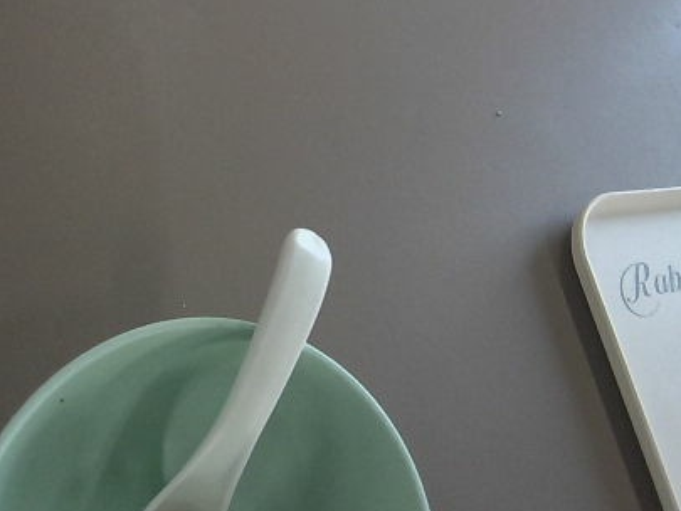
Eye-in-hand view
[INFO] sensor-to-point at [601, 110] distance: 18 inches
[INFO] dist the point at [184, 281] to the point at [464, 31]: 9 inches
[INFO] depth of the point at [246, 503]: 11 inches
[INFO] depth to the point at [184, 281]: 12 inches
[INFO] the point at [347, 301] camera distance: 13 inches
[INFO] the point at [63, 86] compared to the point at [464, 31], nearer: The point at [63, 86]
[INFO] the point at [609, 69] depth value: 18 inches
